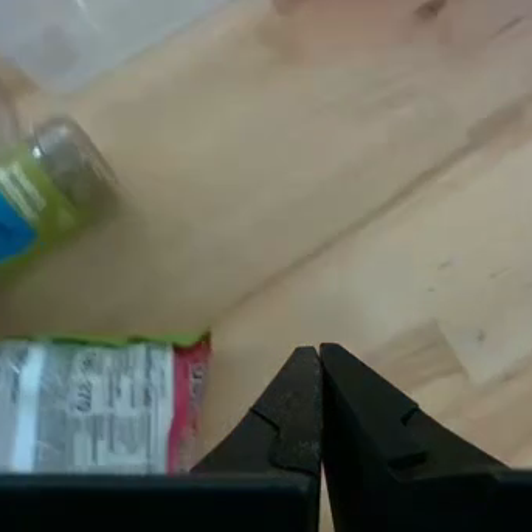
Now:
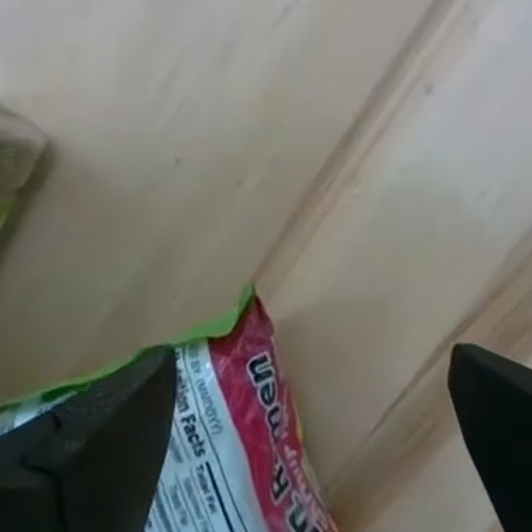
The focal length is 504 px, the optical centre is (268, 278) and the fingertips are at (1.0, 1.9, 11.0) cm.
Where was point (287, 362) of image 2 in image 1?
[211, 374]
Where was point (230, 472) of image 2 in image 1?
[161, 422]
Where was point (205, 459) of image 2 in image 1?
[149, 410]
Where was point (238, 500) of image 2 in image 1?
[158, 438]
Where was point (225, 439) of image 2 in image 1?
[165, 402]
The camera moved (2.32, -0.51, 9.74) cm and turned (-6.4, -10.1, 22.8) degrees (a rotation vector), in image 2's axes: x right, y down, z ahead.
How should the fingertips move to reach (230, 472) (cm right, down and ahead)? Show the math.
Same point in image 1: (161, 422)
Lens distortion: small
With the camera's turn undone = (161, 422) rotated by (6.4, 10.1, -22.8) degrees = (301, 374)
Disparity in y = 374 - 472 = -98 px
Pixels from centre = 374 - 278 = 96 px
Depth = (focal length * move down - pixels from centre * move ahead) / disparity = (504 * (-0.51) - 96 * 9.74) / (-98) = (-257.04 - 935.04) / (-98) = -1192.08 / (-98) = 12.2 cm
Right of the camera = (x - centre x) * depth / focal length = (230 - 268) * 12.2 / 504 = -0.9 cm
Down from the camera = (y - centre y) * depth / focal length = (472 - 278) * 12.2 / 504 = 4.7 cm
From the fingertips = (right, down, depth) - fingertips = (-0.9, 4.7, 12.2) - (1.0, 1.9, 11.0) = (-1.9, 2.8, 1.2) cm
Between the fingers? no
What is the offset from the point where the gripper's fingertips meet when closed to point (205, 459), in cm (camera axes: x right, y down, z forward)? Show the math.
Same point in image 1: (149, 410)
Lens distortion: small
With the camera's turn undone = (149, 410) rotated by (6.4, 10.1, -22.8) degrees = (286, 368)
Disparity in y = 368 - 459 = -91 px
Pixels from centre = 368 - 278 = 90 px
Depth = (focal length * move down - pixels from centre * move ahead) / disparity = (504 * (-0.51) - 90 * 9.74) / (-91) = (-257.04 - 876.6) / (-91) = -1133.64 / (-91) = 12.5 cm
Right of the camera = (x - centre x) * depth / focal length = (205 - 268) * 12.5 / 504 = -1.6 cm
Down from the camera = (y - centre y) * depth / focal length = (459 - 278) * 12.5 / 504 = 4.5 cm
From the fingertips = (right, down, depth) - fingertips = (-1.6, 4.5, 12.5) - (1.0, 1.9, 11.0) = (-2.6, 2.6, 1.5) cm
Between the fingers? no
